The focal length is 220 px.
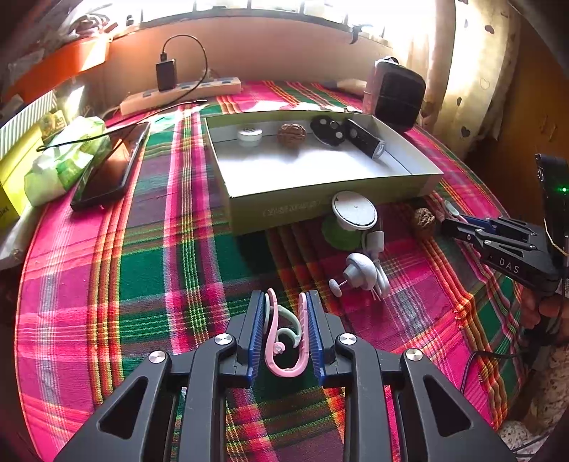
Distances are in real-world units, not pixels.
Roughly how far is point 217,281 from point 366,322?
99mm

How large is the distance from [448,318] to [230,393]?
0.167m

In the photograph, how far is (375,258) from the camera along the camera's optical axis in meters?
0.148

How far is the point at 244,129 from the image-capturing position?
216 mm

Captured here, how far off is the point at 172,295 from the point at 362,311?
12.2 cm

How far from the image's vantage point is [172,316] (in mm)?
115

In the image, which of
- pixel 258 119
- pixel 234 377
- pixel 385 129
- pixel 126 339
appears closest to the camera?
pixel 234 377

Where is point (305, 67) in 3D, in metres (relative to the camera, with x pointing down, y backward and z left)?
(-0.490, -0.472, -0.060)

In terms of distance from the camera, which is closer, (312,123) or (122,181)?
(122,181)

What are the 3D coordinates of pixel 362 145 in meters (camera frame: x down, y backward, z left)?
(-0.125, -0.253, -0.102)

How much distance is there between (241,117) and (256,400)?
258 mm

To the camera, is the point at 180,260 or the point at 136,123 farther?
the point at 136,123

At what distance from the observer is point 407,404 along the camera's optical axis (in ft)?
0.151

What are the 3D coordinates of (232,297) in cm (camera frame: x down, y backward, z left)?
(3.4, -12.8, 3.1)

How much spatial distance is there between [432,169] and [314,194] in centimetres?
18.0

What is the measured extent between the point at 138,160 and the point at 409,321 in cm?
30.6

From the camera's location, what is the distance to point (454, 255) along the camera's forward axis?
0.572ft

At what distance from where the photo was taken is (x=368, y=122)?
280 millimetres

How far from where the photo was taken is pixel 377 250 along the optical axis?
0.483 ft

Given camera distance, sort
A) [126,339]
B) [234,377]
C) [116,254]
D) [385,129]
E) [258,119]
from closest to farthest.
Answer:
[234,377]
[126,339]
[116,254]
[258,119]
[385,129]

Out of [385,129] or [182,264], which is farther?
[385,129]

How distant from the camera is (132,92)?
1.203 ft

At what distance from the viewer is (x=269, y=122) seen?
0.233 meters
